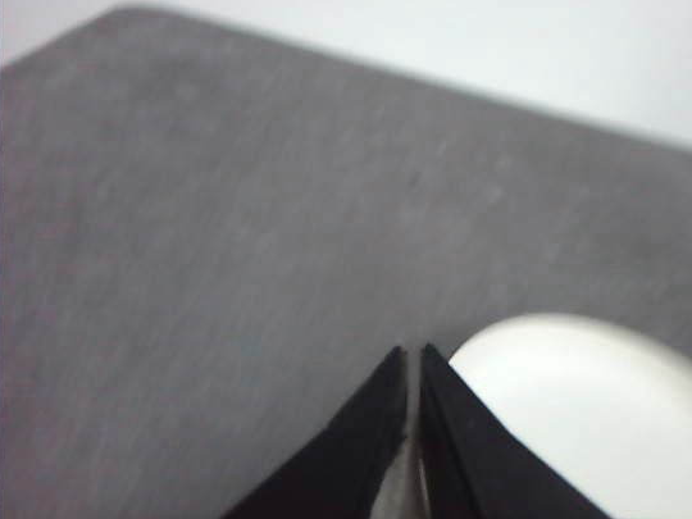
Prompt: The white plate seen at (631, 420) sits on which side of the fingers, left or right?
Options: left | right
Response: right

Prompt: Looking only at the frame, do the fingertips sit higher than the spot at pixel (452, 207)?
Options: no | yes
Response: no

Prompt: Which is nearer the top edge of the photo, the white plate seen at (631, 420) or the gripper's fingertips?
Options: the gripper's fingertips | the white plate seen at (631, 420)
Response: the gripper's fingertips

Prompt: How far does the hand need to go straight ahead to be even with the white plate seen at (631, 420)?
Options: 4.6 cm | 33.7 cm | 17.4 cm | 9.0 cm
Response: 17.4 cm

